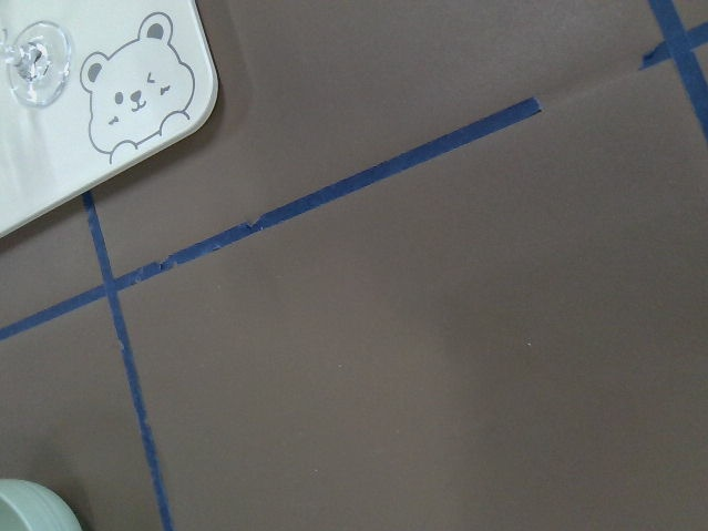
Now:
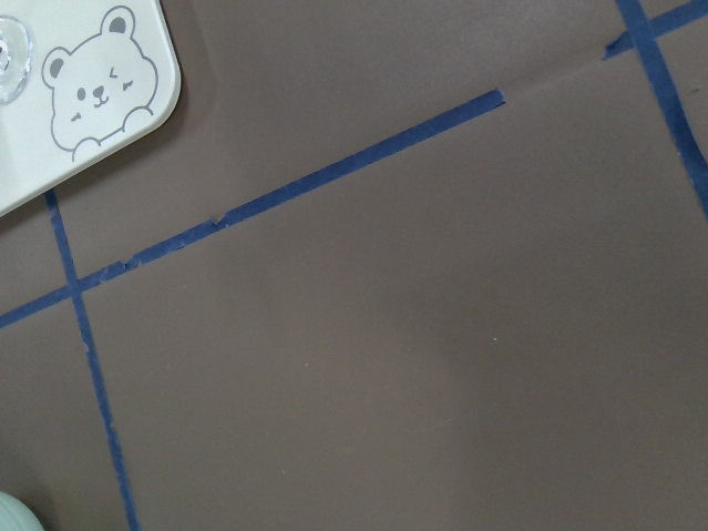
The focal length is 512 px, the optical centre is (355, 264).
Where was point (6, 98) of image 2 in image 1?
[44, 101]
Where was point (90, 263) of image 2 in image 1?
[126, 263]
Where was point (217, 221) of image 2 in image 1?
[252, 223]
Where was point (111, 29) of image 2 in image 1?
[148, 35]
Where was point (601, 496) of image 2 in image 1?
[632, 500]
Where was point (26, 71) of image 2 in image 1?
[64, 75]
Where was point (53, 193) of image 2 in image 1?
[90, 194]
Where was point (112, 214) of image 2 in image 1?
[148, 216]
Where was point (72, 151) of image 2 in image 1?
[109, 153]
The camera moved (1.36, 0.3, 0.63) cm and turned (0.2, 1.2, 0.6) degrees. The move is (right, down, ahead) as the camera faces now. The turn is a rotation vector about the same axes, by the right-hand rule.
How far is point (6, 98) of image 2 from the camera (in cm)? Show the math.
Same point in image 1: (44, 101)
Lens distortion: small
Without the rotation = (44, 101) rotated by (-0.2, -1.2, -0.6) degrees = (28, 104)
Shift in x = 28 − 6 = 22 px
Pixels from centre = 28 − 355 = -327 px
Depth = (focal length × move right − pixels from centre × move ahead) / shift = (512 × 1.36 − (-327) × 0.63) / 22 = (696.32 − (-206.01)) / 22 = 902.33 / 22 = 41.0 cm
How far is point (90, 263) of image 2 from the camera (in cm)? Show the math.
Same point in image 1: (126, 263)
Lens distortion: small
Without the rotation = (126, 263) rotated by (-0.2, -1.2, -0.6) degrees = (113, 267)
Shift in x = 113 − 90 = 23 px
Pixels from centre = 113 − 355 = -242 px
Depth = (focal length × move right − pixels from centre × move ahead) / shift = (512 × 1.36 − (-242) × 0.63) / 23 = (696.32 − (-152.46)) / 23 = 848.78 / 23 = 36.9 cm
